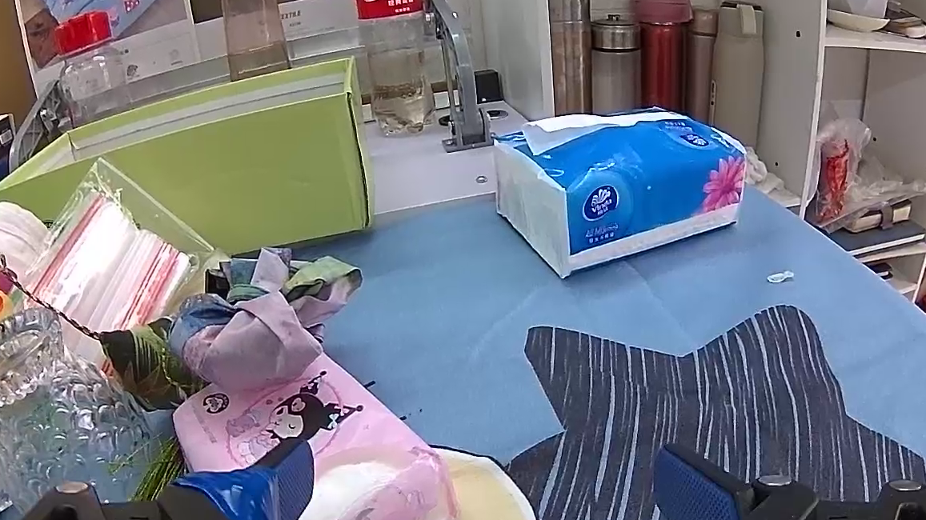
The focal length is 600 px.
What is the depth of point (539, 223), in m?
0.34
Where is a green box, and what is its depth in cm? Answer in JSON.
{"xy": [256, 162], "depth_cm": 33.5}
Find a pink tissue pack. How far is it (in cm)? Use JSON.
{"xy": [381, 487], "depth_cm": 17.9}
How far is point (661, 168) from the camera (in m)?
0.32
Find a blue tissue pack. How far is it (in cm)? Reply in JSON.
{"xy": [590, 188], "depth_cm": 30.3}
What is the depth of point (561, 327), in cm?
29.6
